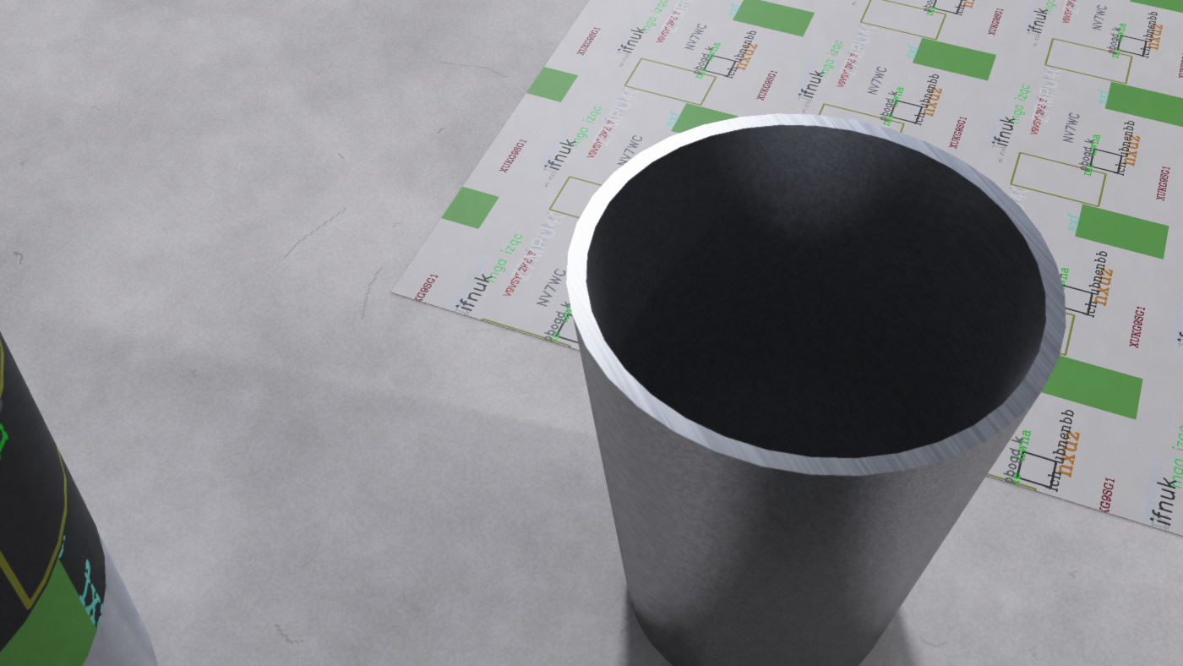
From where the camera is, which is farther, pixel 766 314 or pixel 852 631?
pixel 766 314

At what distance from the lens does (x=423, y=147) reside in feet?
1.23

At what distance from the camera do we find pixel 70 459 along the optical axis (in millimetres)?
304

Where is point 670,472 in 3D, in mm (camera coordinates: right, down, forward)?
(12, 21, 205)

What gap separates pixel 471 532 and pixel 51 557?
100 millimetres

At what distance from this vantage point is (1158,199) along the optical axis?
0.36m

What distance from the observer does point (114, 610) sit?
24.1 centimetres

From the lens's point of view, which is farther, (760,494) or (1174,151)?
(1174,151)

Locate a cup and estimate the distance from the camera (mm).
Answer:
[804, 352], 273 mm

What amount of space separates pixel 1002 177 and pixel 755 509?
19.9 centimetres

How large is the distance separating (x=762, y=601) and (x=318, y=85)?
0.23m

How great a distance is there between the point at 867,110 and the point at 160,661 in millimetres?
238

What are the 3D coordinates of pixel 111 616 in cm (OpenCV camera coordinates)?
(-8.5, 5.0, 23.9)

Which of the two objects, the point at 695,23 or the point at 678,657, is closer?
the point at 678,657

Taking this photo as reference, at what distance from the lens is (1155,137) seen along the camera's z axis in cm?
37.7

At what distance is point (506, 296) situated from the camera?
33.7 centimetres

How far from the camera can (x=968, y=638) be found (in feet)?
0.90

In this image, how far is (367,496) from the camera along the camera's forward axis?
298 mm
